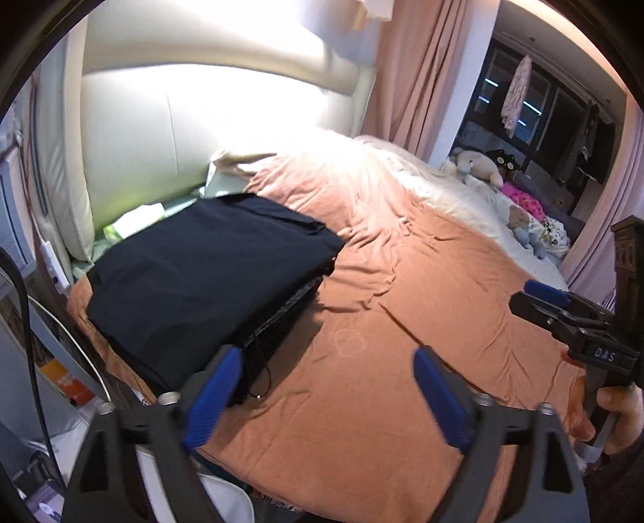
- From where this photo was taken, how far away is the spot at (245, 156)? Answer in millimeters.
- Estimated at 505 millimeters.
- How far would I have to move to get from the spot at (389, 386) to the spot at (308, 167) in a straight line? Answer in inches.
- 18.4 inches or so.
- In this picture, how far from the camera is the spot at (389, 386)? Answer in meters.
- That's 0.306 meters.
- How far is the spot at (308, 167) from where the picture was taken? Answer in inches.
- 20.6 inches from the camera.
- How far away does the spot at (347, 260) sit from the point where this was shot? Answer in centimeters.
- The spot at (347, 260) sits about 48.9 centimeters away.
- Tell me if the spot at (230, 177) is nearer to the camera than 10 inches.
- No
